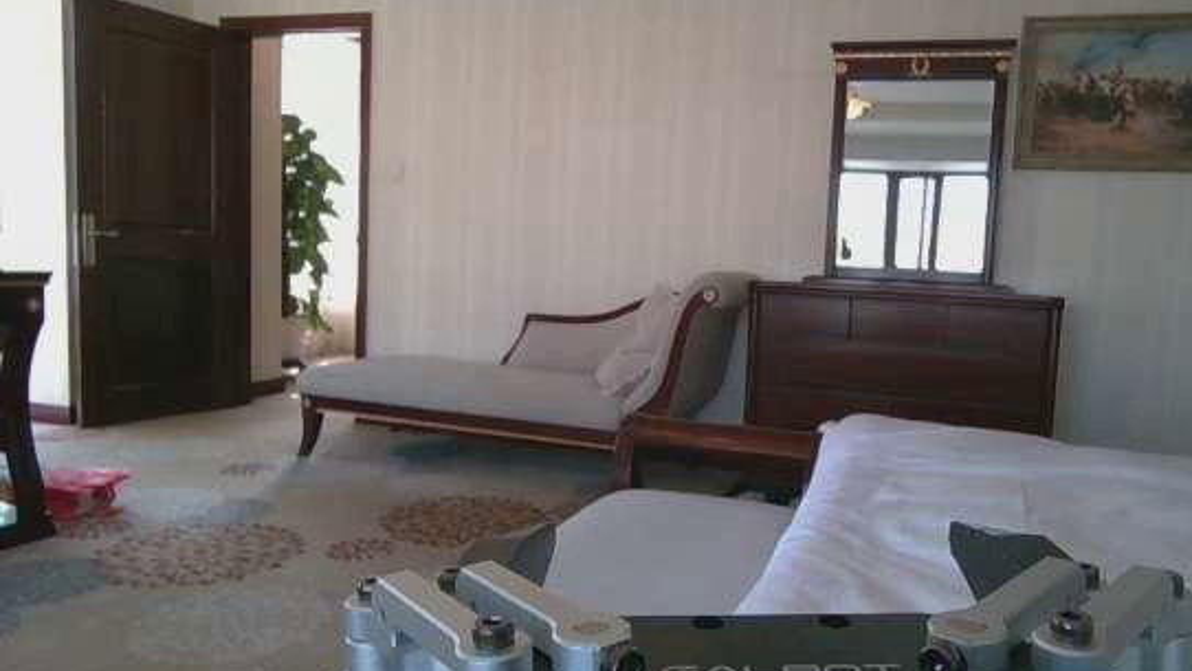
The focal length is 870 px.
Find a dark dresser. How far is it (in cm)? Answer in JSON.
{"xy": [839, 346], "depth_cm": 329.2}
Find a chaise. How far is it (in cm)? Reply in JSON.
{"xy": [647, 357], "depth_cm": 338.1}
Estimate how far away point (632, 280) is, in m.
3.993
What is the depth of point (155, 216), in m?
4.158
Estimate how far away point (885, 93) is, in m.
3.584
